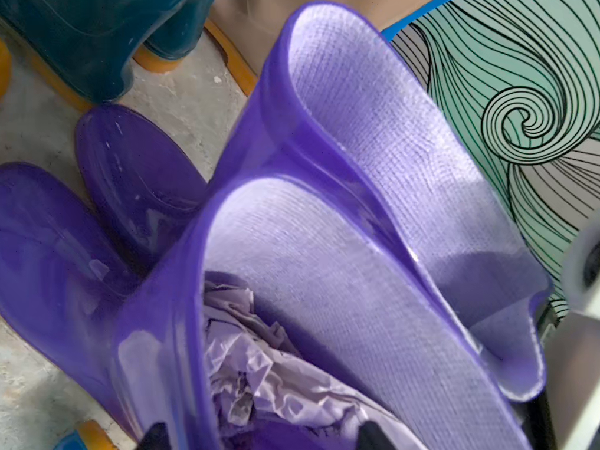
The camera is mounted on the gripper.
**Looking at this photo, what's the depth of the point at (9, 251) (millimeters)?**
237 mm

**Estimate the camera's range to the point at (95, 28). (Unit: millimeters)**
257 mm

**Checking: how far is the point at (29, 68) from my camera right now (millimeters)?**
302 mm

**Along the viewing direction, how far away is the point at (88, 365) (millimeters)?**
235 mm

